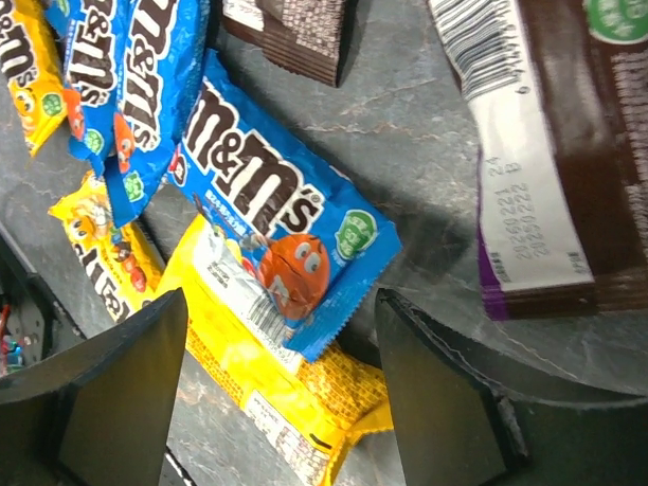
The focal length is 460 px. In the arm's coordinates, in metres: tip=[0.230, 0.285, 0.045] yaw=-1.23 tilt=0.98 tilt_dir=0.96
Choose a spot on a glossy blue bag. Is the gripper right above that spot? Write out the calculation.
Glossy blue bag: pixel (313, 239)
Where the gripper would land: (301, 292)
Error right in the image ≈ 0.003 m
Error up in the image ≈ 0.018 m
Image right, in the arm's axes = (cos(yaw), sin(yaw)) = (cos(-1.23), sin(-1.23)) = (0.334, -0.942)
Image up, in the arm's axes = (-sin(yaw), cos(yaw)) = (0.942, 0.334)
Move = error right × image right + error up × image up = 0.003 × (0.334, -0.942) + 0.018 × (0.942, 0.334) = (0.018, 0.003) m
Target = tip + move = (0.230, 0.285) + (0.018, 0.003) = (0.248, 0.288) m
Distance to move = √(0.018² + 0.003²) = 0.018 m
Lined up (within 0.02 m)? 0.018 < 0.02, so yes
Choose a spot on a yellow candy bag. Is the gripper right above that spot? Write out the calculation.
Yellow candy bag: pixel (316, 405)
Where the gripper would land: (301, 292)
Error right in the image ≈ 0.002 m
Error up in the image ≈ -0.043 m
Image right, in the arm's axes = (cos(yaw), sin(yaw)) = (cos(-1.23), sin(-1.23)) = (0.334, -0.942)
Image up, in the arm's axes = (-sin(yaw), cos(yaw)) = (0.942, 0.334)
Move = error right × image right + error up × image up = 0.002 × (0.334, -0.942) + (-0.043) × (0.942, 0.334) = (-0.040, -0.016) m
Target = tip + move = (0.230, 0.285) + (-0.040, -0.016) = (0.190, 0.269) m
Distance to move = √((-0.040)² + (-0.016)²) = 0.043 m
Lined up (within 0.02 m)? 0.043 ≥ 0.02, so no
